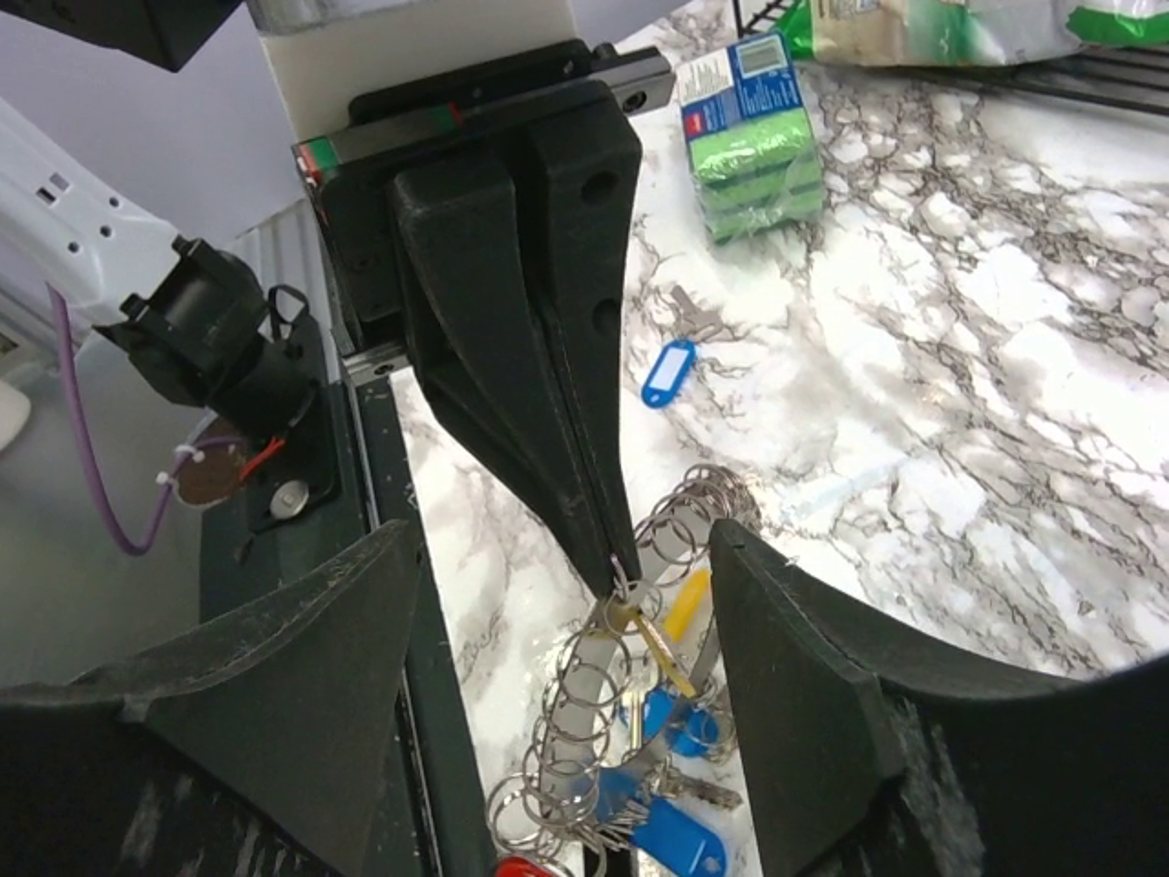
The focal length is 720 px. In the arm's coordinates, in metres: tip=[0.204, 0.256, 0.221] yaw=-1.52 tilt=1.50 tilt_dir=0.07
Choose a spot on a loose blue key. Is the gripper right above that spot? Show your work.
Loose blue key: pixel (669, 368)
Spot straight below the gripper: (652, 654)
Offset right in the picture ≈ -0.010 m, ignoring height (the point only appears right of the landing spot because of the viewpoint)
Offset up in the picture ≈ 0.219 m
Picture right, in the arm's axes = (cos(yaw), sin(yaw)) = (cos(-1.52), sin(-1.52)) = (0.051, -0.999)
Picture up, in the arm's axes = (-sin(yaw), cos(yaw)) = (0.999, 0.051)
Move = offset right · picture right + offset up · picture up = -0.010 · (0.051, -0.999) + 0.219 · (0.999, 0.051) = (0.218, 0.021) m
Goal = tip + move = (0.204, 0.256) + (0.218, 0.021) = (0.422, 0.277) m
Length of the move = √(0.218² + 0.021²) = 0.219 m
Lined up (within 0.02 m)? 0.219 ≥ 0.02, so no
